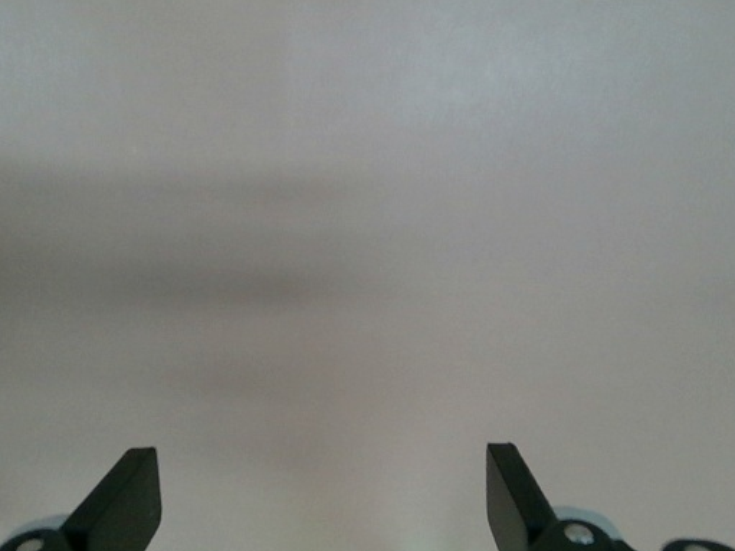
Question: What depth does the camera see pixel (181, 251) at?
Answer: Roughly 57.7 centimeters from the viewpoint.

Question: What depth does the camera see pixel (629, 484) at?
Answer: Roughly 64.2 centimeters from the viewpoint.

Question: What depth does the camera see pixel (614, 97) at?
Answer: Roughly 52.2 centimeters from the viewpoint.

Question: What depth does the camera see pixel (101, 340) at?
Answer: Roughly 60.8 centimeters from the viewpoint.

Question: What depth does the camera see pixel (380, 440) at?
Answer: Roughly 63.4 centimeters from the viewpoint.

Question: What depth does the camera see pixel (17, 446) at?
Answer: Roughly 65.0 centimeters from the viewpoint.

